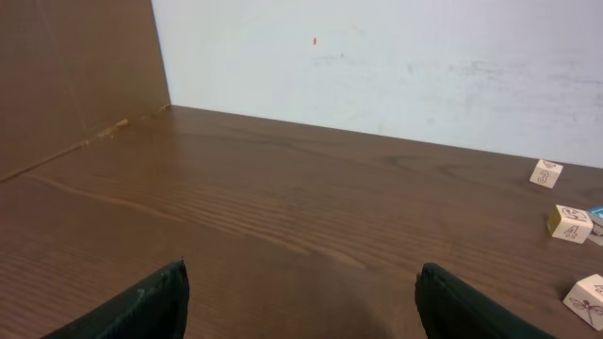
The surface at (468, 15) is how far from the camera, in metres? 0.472 m
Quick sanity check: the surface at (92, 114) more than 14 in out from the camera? yes
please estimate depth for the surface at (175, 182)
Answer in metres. 0.451 m
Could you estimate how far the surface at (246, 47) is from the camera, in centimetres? 61.2 cm
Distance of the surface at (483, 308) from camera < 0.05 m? no
